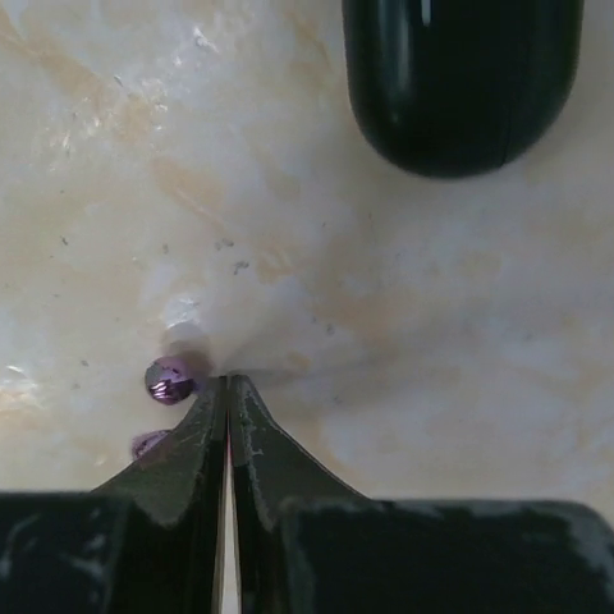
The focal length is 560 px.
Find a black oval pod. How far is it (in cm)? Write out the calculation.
Pixel: (461, 64)
Edges: (349, 88), (569, 88)
Size in the image = 569 - 349 = 220 px
Real size ≈ 3.8 cm
Depth = focal length × real size / size in the image = 560 × 3.8 / 220 = 9.7 cm
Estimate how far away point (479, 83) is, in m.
0.093
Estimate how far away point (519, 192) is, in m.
0.122
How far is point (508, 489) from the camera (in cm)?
16.0
